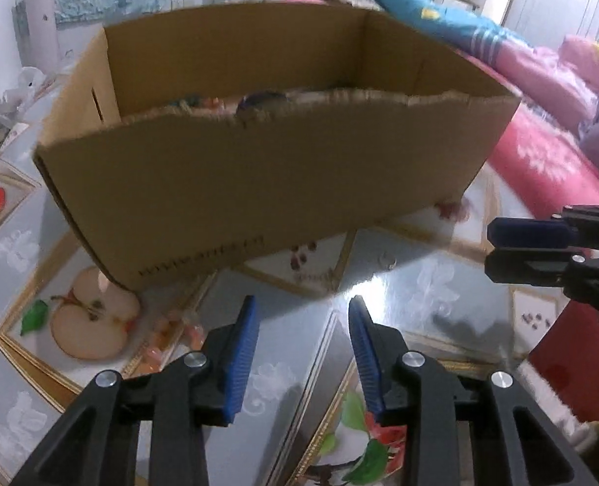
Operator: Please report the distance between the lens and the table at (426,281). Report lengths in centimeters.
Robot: I'd say 20.2 centimeters.
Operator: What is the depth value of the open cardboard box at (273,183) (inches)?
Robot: It's roughly 5.6 inches from the lens.
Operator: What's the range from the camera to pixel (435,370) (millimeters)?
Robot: Approximately 72 millimeters.
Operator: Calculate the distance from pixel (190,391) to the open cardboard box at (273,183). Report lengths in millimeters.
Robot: They're about 101 millimeters apart.
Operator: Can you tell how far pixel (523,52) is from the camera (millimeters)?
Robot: I'd estimate 463 millimeters.
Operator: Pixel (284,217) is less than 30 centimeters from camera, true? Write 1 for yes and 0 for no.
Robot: 1
